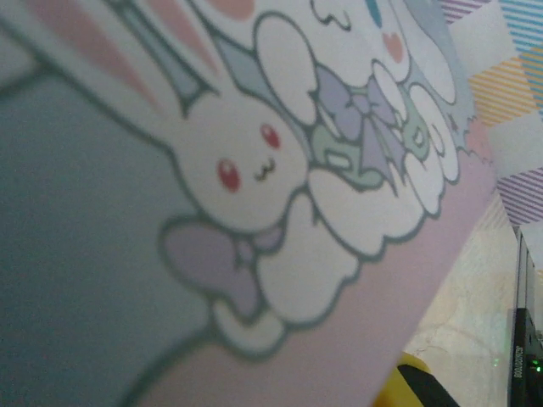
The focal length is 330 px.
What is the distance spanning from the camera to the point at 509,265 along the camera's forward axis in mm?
430

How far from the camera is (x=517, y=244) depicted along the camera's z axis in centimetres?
50.8

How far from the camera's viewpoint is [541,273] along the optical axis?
569 millimetres

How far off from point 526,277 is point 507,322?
18.8cm

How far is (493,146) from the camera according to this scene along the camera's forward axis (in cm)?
54.5

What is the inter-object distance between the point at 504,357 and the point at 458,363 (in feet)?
0.413

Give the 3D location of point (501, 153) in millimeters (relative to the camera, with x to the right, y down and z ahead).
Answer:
(386, -84, 543)

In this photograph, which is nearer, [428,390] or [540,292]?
[428,390]

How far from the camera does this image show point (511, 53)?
1.617ft

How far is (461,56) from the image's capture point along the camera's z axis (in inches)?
20.85

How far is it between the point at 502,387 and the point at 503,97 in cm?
43.2

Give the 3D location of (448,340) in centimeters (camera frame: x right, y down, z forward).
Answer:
(12.7, 9.5, 23.0)

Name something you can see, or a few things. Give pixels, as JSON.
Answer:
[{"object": "tin", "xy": [254, 211]}]

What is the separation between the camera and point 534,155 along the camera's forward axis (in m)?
0.518

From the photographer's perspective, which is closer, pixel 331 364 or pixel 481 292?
pixel 331 364

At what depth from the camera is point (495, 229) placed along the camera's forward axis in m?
0.426

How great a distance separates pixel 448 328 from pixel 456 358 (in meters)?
0.020
